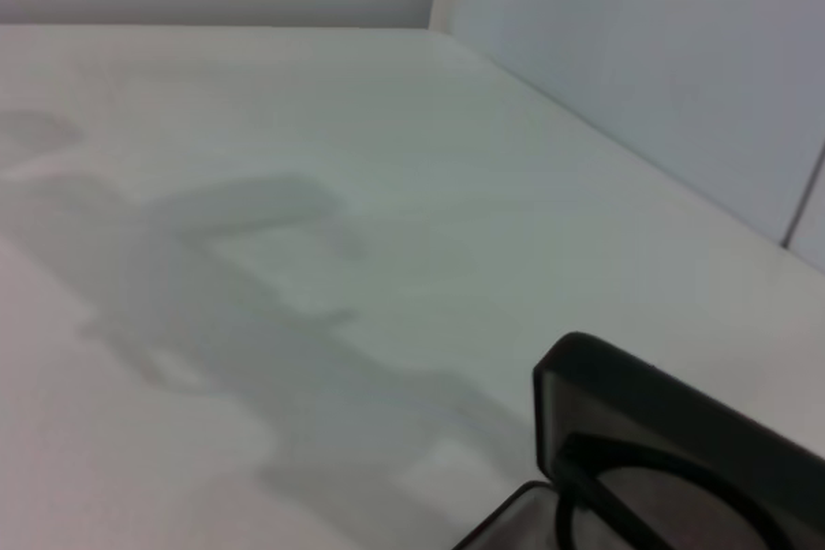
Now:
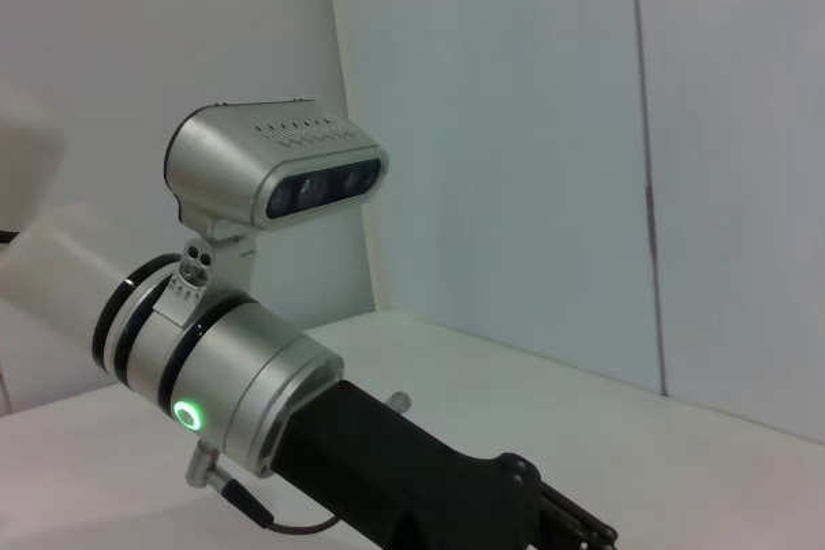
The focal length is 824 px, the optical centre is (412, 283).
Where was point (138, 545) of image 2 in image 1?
[76, 276]
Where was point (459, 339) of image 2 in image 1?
[536, 101]
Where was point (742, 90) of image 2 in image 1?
out of view
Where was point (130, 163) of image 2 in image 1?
out of view
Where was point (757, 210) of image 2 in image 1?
out of view
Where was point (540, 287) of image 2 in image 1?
[677, 64]
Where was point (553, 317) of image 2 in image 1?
[680, 110]
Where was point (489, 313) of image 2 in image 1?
[588, 79]
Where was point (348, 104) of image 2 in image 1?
out of view
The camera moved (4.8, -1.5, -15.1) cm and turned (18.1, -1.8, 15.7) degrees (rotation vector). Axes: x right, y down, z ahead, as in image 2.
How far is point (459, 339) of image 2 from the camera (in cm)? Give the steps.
Same point in image 1: (536, 101)
Lens distortion: small
Corrected for the turn = (536, 101) rotated by (-18.1, 1.8, -15.7) degrees = (541, 331)
Parallax in x = 541 - 459 = 82 px
Pixels from centre = 541 - 412 = 129 px
Depth = (focal length * move right - pixels from centre * move ahead) / parallax = (824 * 4.8 - 129 * (-15.1)) / 82 = (3955.2 - (-1947.9)) / 82 = 5903.1 / 82 = 72.0 cm
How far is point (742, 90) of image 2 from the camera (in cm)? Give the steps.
Same point in image 1: out of view, so can't triangulate
Depth by eye ≈ 47.8 cm
